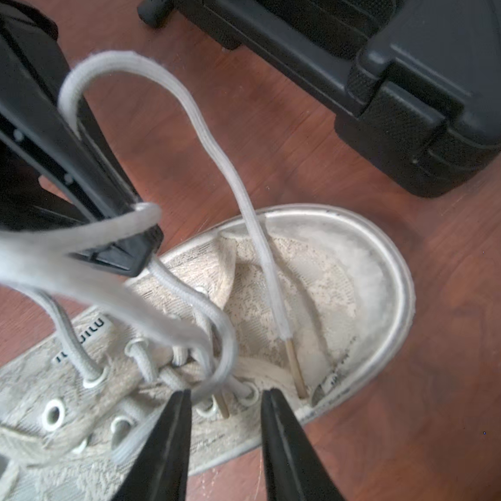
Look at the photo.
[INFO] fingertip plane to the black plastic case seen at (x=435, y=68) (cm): 7
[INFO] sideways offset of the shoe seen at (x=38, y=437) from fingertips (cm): left 6
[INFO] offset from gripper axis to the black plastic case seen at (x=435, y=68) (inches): right 3, up 4
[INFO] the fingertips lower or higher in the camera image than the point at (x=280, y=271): lower
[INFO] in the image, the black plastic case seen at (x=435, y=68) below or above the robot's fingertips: above
